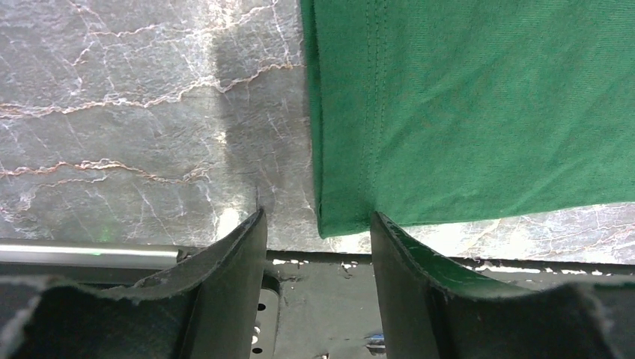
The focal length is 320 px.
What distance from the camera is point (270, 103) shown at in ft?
0.398

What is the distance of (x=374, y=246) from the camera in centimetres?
13.3

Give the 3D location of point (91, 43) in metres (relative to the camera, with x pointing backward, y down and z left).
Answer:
(-0.106, -0.046, 0.076)

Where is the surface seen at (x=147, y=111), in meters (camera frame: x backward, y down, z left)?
(-0.119, -0.026, 0.065)

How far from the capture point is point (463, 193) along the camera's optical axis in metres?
0.149

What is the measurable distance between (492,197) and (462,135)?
3.9cm

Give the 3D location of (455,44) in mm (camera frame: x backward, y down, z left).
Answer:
(-114, -48, -47)

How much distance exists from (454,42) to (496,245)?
11.3cm

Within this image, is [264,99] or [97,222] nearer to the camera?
[264,99]

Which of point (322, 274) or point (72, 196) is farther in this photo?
point (322, 274)

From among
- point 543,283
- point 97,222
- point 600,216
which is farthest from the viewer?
point 543,283

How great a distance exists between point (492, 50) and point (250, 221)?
11.2cm

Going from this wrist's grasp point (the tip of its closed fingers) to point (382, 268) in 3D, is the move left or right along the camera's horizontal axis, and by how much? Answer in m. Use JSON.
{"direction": "right", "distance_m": 0.023}

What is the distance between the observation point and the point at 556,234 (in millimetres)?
172

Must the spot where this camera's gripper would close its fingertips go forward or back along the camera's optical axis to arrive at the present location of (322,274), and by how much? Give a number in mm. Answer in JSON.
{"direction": "forward", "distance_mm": 23}

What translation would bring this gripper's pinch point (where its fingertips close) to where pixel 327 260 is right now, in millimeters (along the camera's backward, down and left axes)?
(-19, 23, -5)

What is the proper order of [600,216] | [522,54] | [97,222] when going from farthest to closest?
1. [600,216]
2. [97,222]
3. [522,54]

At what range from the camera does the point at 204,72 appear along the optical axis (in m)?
0.114

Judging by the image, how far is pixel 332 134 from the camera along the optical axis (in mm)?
128

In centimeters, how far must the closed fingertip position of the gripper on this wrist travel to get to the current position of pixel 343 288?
5.2

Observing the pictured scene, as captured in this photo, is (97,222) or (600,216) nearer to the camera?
(97,222)

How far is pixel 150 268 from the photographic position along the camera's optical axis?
0.160 metres

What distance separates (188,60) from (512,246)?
180 millimetres

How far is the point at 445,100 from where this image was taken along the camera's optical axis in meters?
0.125

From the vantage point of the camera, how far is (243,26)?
0.107 metres

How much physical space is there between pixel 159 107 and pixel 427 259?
10.6 centimetres

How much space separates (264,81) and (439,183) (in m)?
0.087
